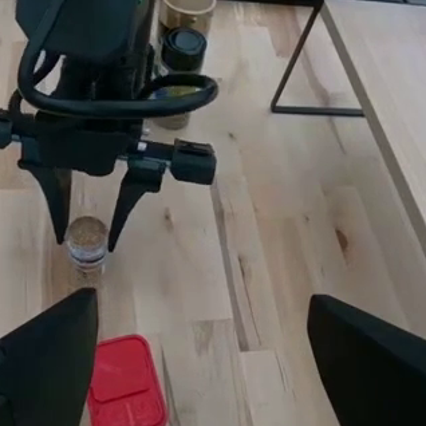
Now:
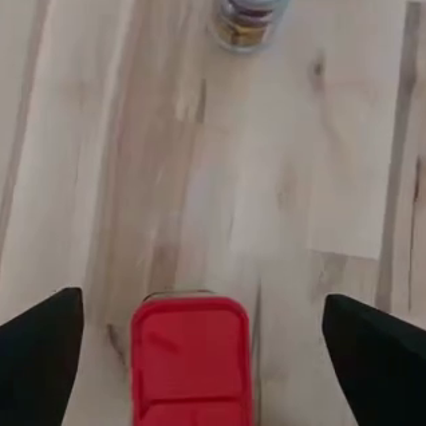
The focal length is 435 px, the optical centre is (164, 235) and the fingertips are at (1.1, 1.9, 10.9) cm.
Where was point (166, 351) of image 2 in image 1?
[105, 370]
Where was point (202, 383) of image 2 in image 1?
[129, 384]
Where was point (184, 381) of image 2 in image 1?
[118, 385]
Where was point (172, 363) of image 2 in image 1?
[109, 376]
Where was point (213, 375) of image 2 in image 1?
[135, 379]
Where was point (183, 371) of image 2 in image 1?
[117, 380]
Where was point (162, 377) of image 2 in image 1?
[105, 385]
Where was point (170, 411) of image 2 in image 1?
[113, 406]
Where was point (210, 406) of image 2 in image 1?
[136, 397]
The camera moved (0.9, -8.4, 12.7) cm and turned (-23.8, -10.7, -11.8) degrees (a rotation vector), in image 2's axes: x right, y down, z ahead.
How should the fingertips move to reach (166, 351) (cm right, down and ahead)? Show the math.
Match in image 1: (105, 370)
Lens distortion: small
Without the rotation = (105, 370) rotated by (23.8, 10.7, 11.8) degrees = (181, 179)
Shift in y = 179 − 351 = -172 px
Pixels from centre = 179 − 235 = -56 px
Depth = (focal length × move down − pixels from centre × move ahead) ÷ shift = (435 × (-8.4) − (-56) × 12.7) ÷ (-172) = (-3654 − (-711.2)) ÷ (-172) = -2942.8 ÷ (-172) = 17.1 cm
Right of the camera = (x − centre x) × depth ÷ focal length = (166 − 164) × 17.1 ÷ 435 = 0.1 cm
Down from the camera = (y − centre y) × depth ÷ focal length = (351 − 235) × 17.1 ÷ 435 = 4.6 cm
From the fingertips = (right, down, depth) − fingertips = (0.1, 4.6, 17.1) − (1.1, 1.9, 10.9) = (-1.0, 2.7, 6.2) cm
Between the fingers? no
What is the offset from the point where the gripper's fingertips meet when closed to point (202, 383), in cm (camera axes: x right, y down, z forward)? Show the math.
Match in image 1: (129, 384)
Lens distortion: small
Without the rotation = (129, 384) rotated by (23.8, 10.7, 11.8) degrees = (201, 197)
Shift in y = 197 − 383 = -186 px
Pixels from centre = 197 − 235 = -38 px
Depth = (focal length × move down − pixels from centre × move ahead) ÷ shift = (435 × (-8.4) − (-38) × 12.7) ÷ (-186) = (-3654 − (-482.6)) ÷ (-186) = -3171.4 ÷ (-186) = 17.1 cm
Right of the camera = (x − centre x) × depth ÷ focal length = (202 − 164) × 17.1 ÷ 435 = 1.5 cm
Down from the camera = (y − centre y) × depth ÷ focal length = (383 − 235) × 17.1 ÷ 435 = 5.8 cm
From the fingertips = (right, down, depth) − fingertips = (1.5, 5.8, 17.1) − (1.1, 1.9, 10.9) = (0.4, 3.9, 6.2) cm
Between the fingers? no
